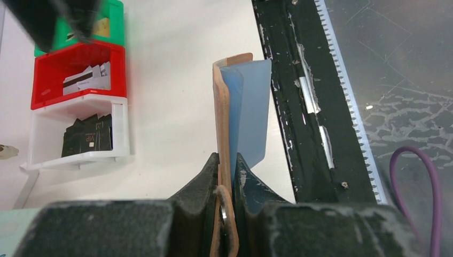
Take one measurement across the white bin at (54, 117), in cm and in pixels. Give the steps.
Actual span ≈ 18.7 cm
Edge pixels: (30, 134), (128, 129)
Span in pixels = √((128 - 30)² + (134 - 129)²) = 98 px
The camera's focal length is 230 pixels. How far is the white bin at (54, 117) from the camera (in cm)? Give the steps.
Distance = focal length · actual span / span in pixels = 230 · 18.7 / 98 = 43.9 cm
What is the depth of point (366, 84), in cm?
38.3
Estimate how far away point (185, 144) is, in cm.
44.0
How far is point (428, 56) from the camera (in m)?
0.37
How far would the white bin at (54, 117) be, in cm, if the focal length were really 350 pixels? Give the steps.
Distance = focal length · actual span / span in pixels = 350 · 18.7 / 98 = 66.8 cm
